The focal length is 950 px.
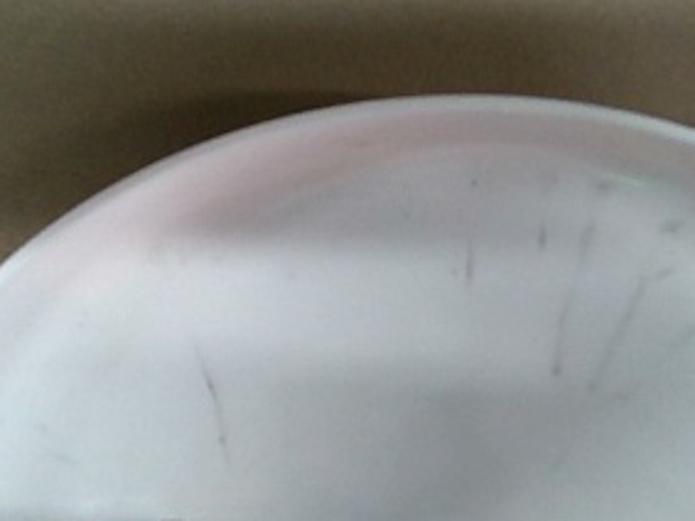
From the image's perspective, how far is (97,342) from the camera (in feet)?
0.468

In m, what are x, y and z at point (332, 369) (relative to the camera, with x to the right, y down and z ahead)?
(-0.002, 0.017, 0.144)

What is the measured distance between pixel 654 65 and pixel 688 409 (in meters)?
0.052

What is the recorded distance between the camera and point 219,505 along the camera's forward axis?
152mm

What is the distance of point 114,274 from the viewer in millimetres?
137

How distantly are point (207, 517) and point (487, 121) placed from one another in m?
0.078

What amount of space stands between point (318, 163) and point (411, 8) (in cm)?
2.5

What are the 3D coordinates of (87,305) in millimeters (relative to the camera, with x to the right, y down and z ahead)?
(-38, 7, 140)

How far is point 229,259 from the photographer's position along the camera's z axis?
0.454 feet

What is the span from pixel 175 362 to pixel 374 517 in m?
0.041

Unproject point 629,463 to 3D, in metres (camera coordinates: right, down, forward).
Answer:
(0.044, 0.032, 0.147)

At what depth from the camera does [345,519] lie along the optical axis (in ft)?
0.499

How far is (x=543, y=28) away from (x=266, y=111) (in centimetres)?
4.0

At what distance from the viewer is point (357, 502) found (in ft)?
0.496

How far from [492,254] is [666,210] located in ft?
0.082

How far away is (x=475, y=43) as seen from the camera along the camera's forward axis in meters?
0.132

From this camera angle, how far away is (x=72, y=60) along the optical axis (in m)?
0.136

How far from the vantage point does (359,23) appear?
13.2 cm
